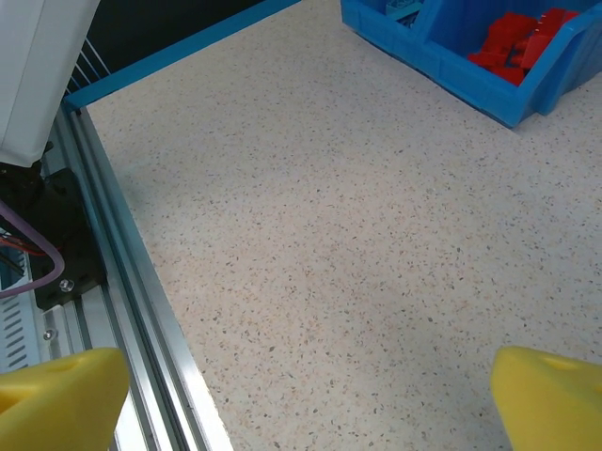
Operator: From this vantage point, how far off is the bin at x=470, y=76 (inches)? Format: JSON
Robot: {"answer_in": 15.4}
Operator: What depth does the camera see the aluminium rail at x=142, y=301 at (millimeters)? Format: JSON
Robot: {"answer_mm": 369}
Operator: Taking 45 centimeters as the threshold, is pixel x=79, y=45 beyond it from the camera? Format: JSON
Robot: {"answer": false}
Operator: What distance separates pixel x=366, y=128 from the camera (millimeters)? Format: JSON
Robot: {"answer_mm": 446}
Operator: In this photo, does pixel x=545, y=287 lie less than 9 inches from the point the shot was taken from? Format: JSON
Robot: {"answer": false}
